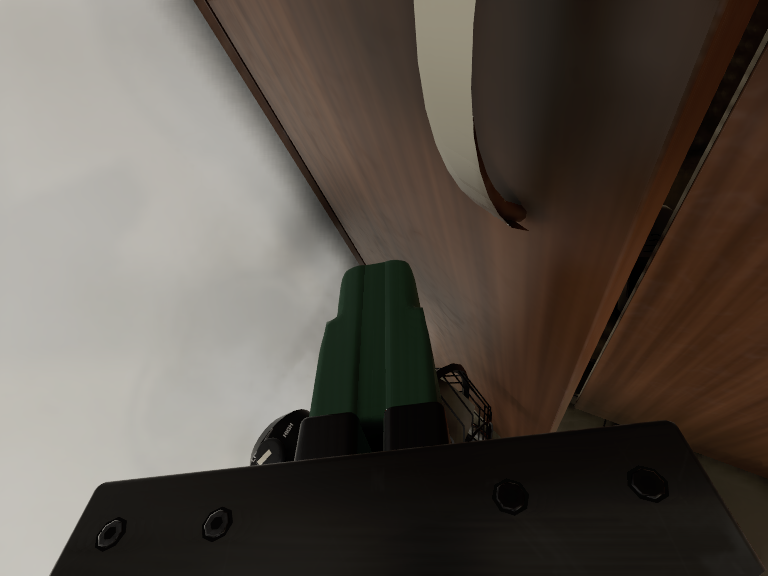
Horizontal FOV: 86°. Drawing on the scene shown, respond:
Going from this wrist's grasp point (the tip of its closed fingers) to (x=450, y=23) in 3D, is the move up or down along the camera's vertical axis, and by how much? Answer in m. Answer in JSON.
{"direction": "up", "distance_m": 0.070}

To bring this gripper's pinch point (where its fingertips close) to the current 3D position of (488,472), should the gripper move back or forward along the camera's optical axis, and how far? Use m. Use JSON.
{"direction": "back", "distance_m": 0.071}

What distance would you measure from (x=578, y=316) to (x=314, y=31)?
217 millimetres

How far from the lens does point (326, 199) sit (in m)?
0.611

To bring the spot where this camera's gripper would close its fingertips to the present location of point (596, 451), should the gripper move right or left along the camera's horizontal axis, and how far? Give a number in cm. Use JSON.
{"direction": "right", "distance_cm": 2.9}

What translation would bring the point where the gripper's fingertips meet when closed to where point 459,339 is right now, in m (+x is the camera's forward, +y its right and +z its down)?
(0.410, 0.097, 0.060)

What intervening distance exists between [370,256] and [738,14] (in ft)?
1.879

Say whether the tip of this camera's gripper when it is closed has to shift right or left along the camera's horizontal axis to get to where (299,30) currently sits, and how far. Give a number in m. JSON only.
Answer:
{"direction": "left", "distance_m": 0.053}

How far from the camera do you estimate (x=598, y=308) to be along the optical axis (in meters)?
0.199

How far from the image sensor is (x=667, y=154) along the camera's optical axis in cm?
11.5

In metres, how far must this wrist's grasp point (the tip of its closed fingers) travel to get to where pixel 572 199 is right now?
0.085

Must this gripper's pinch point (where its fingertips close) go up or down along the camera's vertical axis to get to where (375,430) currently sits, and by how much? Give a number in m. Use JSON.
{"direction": "down", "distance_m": 0.021}

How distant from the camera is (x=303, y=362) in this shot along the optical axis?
2.310 feet

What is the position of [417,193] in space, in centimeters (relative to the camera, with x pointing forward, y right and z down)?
(28.7, 2.3, -6.5)

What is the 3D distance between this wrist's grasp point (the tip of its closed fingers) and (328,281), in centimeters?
58.2

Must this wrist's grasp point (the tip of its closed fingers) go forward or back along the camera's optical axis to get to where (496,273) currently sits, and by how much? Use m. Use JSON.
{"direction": "forward", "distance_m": 0.142}

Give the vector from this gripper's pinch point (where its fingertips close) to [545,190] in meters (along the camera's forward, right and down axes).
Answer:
(0.036, 0.064, -0.046)

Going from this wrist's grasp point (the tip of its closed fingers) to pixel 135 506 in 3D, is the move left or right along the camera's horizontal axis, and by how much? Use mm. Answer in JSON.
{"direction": "left", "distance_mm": 42}

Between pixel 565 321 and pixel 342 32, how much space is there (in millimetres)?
197

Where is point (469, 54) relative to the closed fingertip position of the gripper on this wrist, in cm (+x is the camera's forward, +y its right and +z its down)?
(-3.1, 1.9, -6.3)
